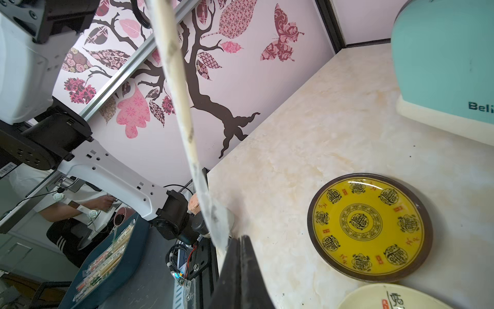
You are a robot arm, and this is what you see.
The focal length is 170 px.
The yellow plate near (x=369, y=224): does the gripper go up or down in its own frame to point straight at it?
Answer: down
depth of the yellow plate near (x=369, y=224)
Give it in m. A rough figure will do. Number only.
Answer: 0.25
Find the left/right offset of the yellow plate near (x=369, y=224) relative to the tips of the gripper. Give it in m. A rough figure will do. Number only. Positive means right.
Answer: +0.19
